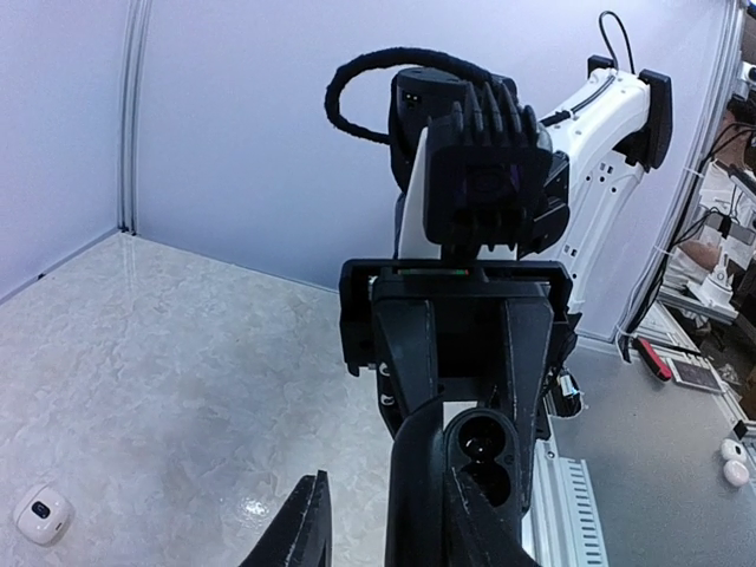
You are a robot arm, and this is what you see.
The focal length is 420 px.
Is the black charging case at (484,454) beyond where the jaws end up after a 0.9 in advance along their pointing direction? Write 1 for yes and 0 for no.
0
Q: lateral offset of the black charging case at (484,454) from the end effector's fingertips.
Looks like 0.028 m to the right.
